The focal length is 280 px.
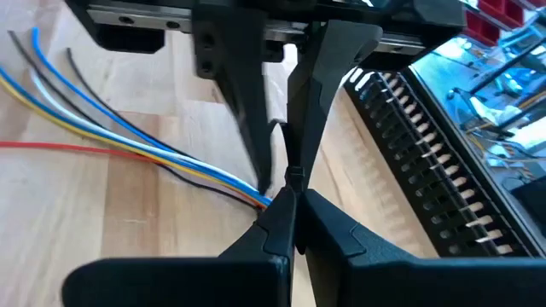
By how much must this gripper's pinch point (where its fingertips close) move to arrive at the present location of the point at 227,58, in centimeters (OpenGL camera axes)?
(-3.0, 5.8, -0.6)

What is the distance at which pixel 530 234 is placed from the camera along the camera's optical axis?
0.313 metres

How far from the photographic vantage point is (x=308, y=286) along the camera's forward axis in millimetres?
186

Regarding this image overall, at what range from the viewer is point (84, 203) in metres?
0.155

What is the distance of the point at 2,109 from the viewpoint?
0.164 metres

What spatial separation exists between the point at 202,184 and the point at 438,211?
21.4 cm

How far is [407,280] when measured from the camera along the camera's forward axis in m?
0.038

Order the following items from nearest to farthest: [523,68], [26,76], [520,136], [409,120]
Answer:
[26,76] → [409,120] → [520,136] → [523,68]

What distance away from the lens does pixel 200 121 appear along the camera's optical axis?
0.223 meters

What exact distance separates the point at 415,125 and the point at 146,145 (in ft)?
0.805

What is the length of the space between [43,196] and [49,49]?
11.9 cm

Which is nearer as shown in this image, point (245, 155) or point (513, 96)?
point (245, 155)

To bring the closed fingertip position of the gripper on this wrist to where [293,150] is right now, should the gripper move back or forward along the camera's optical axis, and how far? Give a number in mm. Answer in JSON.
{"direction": "forward", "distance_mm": 24}

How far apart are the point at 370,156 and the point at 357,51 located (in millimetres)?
191

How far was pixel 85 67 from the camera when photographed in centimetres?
20.5

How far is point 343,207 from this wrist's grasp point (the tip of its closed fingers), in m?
0.142

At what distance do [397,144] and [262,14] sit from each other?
23.0cm

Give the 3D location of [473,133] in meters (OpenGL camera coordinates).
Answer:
(1.970, 0.200, -2.718)

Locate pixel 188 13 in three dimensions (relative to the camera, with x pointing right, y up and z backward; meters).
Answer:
(-0.039, 0.064, -0.125)

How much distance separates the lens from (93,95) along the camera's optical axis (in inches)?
7.68

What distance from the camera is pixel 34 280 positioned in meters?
0.128

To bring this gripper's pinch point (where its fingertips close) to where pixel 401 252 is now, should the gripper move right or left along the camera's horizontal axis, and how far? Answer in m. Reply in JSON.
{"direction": "right", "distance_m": 0.017}

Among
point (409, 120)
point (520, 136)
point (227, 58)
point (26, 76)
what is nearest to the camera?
point (227, 58)

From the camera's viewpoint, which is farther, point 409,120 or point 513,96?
point 513,96

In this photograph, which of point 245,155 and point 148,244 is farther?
point 245,155

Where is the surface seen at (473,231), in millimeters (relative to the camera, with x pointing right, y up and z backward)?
(169, -66, -233)

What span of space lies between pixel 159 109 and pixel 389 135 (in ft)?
0.755
